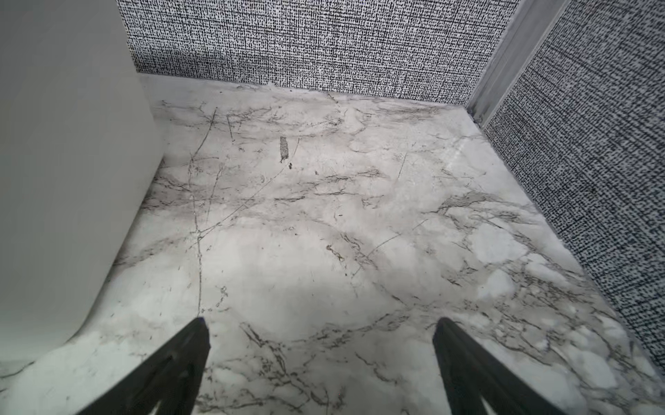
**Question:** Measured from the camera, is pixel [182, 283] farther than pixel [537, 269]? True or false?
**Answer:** False.

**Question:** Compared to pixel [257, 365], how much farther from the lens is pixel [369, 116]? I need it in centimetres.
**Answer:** 19.8

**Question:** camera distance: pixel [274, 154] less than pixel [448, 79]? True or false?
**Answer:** True.

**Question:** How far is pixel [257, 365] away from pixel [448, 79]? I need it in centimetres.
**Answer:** 48.0

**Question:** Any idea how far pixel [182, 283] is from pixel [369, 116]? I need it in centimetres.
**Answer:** 30.0

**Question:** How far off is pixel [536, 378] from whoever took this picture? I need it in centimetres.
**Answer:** 15.4

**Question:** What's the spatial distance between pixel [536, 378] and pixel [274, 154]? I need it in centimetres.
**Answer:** 28.1

